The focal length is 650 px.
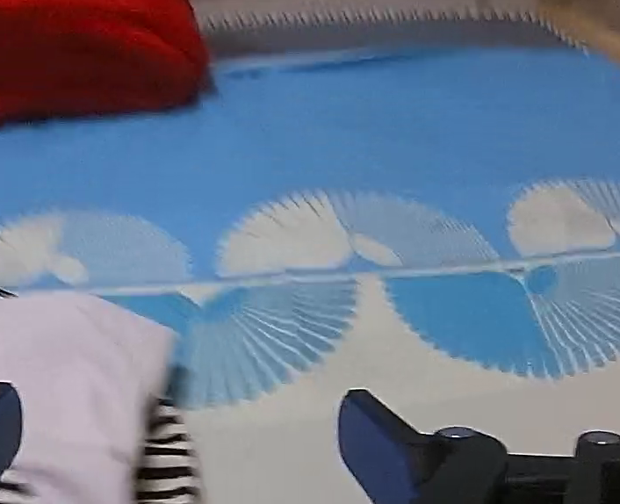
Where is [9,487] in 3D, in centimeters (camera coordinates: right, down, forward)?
(-15.9, 13.0, 31.4)

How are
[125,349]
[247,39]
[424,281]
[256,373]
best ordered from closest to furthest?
[125,349] < [256,373] < [424,281] < [247,39]

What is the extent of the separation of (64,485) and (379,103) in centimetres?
77.4

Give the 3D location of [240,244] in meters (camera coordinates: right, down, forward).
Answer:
(-0.069, -0.007, 0.652)

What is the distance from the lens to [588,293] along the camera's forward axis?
57.8 cm

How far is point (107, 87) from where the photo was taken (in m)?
0.913

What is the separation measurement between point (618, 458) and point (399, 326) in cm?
46.3

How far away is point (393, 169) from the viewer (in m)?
0.787

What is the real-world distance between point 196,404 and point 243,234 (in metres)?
0.240

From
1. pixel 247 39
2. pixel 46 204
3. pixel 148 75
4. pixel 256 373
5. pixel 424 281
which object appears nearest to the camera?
pixel 256 373

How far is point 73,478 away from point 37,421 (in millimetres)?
49

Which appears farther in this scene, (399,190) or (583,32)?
(583,32)

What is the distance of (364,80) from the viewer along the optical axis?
3.437ft

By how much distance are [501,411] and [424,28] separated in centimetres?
102.6

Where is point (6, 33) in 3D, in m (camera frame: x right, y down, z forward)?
(-0.418, -0.312, 0.820)

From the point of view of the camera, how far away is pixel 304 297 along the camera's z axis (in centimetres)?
58.0

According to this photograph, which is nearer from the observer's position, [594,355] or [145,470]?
[145,470]

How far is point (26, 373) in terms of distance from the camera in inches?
14.97

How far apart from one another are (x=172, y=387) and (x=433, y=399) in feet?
0.641

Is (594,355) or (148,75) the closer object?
(594,355)

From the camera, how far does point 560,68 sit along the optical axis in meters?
1.113

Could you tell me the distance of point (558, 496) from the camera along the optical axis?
8.5 cm

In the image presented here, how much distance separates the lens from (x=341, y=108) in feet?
3.117
